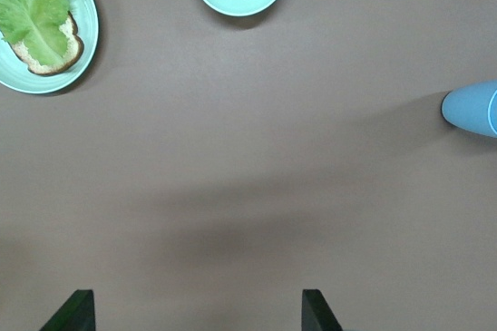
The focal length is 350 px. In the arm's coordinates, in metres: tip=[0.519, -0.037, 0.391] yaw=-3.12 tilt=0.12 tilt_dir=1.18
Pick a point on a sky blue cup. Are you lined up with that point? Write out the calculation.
Sky blue cup: at (477, 108)
Where the gripper would land: (227, 154)
Gap right in the image ≈ 0.311 m
Gap up in the image ≈ 0.072 m
Image right, in the arm's axes = (cos(yaw), sin(yaw)) = (cos(-3.12), sin(-3.12)) = (-1.000, -0.022)
Image up, in the arm's axes = (-sin(yaw), cos(yaw)) = (0.022, -1.000)
Move = gap right × image right + gap up × image up = 0.311 × (-1.000, -0.022) + 0.072 × (0.022, -1.000) = (-0.309, -0.079) m
Goal = tip + move = (0.519, -0.037) + (-0.309, -0.079) = (0.210, -0.116) m
Distance to move = √((-0.309)² + (-0.079)²) = 0.319 m
Lined up (within 0.02 m)? 0.319 ≥ 0.02, so no
